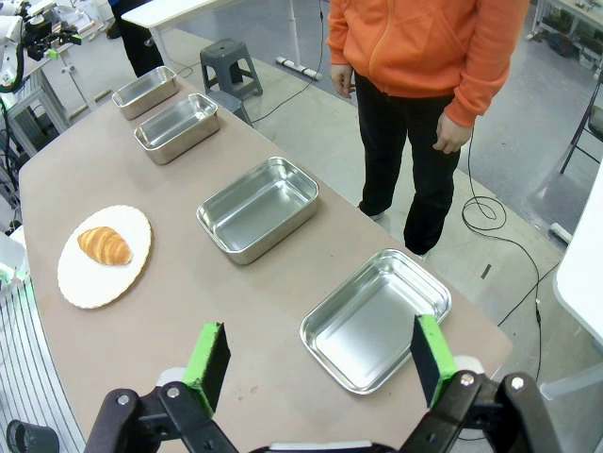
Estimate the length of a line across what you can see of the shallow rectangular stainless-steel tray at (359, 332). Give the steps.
Physical size ≈ 18.5 cm
Edges: (326, 369), (424, 270)
Size in the image = √((424 - 326)² + (369 - 270)²) = 139 px
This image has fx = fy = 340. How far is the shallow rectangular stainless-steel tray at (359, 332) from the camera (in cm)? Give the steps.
Depth = focal length · physical size / size in the image = 340 · 18.5 / 139 = 45.3 cm
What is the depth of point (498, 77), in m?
0.59
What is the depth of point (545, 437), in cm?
6.5
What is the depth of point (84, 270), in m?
0.55
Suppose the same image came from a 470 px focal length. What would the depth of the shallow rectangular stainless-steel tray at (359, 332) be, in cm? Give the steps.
Depth = focal length · physical size / size in the image = 470 · 18.5 / 139 = 62.6 cm
